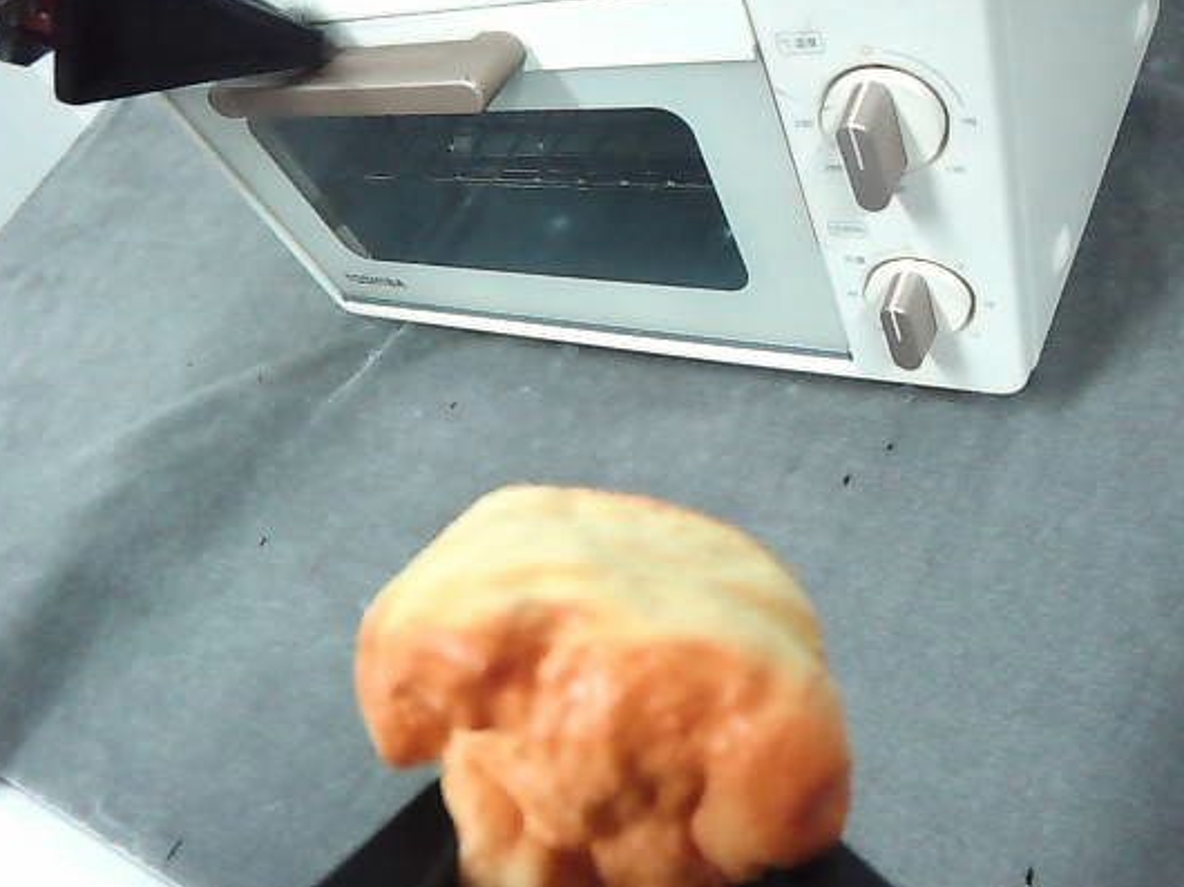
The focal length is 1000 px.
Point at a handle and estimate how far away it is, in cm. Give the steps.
Position in the image: (412, 79)
Opposite edges: (364, 47), (372, 115)
Size in pixels = sqrt((372 - 364)^2 + (115 - 47)^2) = 68 px
True size ≈ 2.4 cm
Depth = focal length * true size / size in pixels = 1000 * 2.4 / 68 = 35.3 cm
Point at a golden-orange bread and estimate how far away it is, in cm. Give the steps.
Position in the image: (606, 660)
Opposite edges: (459, 834), (826, 665)
Size in pixels = sqrt((826 - 459)^2 + (834 - 665)^2) = 404 px
True size ≈ 3.5 cm
Depth = focal length * true size / size in pixels = 1000 * 3.5 / 404 = 8.7 cm
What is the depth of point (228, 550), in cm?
53.3
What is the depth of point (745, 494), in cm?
42.6
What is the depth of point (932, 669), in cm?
35.9
